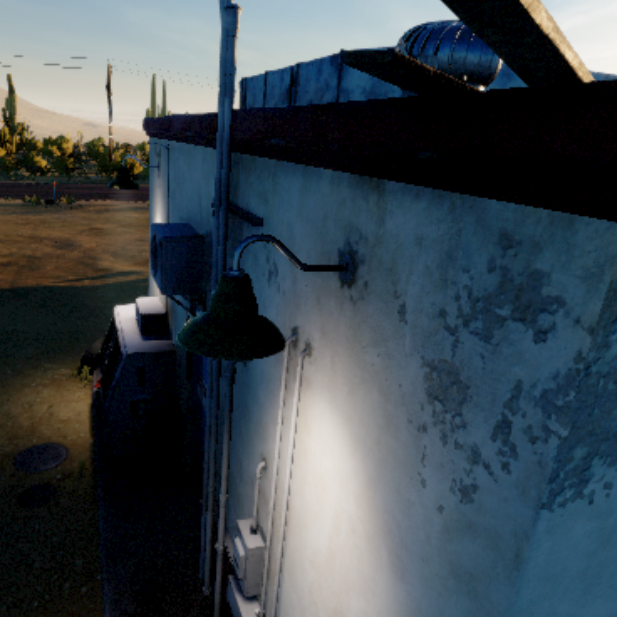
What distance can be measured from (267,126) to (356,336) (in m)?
1.40

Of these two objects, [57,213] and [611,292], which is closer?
[611,292]

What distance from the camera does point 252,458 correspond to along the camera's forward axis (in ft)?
12.3

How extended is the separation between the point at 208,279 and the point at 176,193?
1.94 m

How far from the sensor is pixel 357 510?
2.31 metres

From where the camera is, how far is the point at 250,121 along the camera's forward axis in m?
3.29

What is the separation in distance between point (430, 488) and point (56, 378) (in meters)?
8.79

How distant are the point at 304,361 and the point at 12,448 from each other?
604 cm

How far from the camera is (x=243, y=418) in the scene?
3.93 meters

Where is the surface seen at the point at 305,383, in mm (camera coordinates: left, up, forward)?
(22, -396, 2814)

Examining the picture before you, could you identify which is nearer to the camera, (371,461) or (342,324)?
(371,461)

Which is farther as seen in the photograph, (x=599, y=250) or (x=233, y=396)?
(x=233, y=396)

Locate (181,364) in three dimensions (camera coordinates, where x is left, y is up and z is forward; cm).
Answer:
(156, -69, 641)

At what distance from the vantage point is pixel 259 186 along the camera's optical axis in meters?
3.46

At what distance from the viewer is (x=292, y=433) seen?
9.44 feet

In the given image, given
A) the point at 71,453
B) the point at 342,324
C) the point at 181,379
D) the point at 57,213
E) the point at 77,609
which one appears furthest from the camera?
the point at 57,213

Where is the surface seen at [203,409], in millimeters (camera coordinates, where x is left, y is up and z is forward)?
(1137, -1093, 5623)

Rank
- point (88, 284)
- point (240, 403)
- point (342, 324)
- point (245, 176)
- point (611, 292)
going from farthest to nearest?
point (88, 284), point (240, 403), point (245, 176), point (342, 324), point (611, 292)

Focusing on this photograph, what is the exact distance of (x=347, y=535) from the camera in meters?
2.40

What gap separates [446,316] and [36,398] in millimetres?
8292

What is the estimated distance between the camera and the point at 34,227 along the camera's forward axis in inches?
871

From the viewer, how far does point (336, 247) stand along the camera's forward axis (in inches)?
96.8

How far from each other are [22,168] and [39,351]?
128 ft
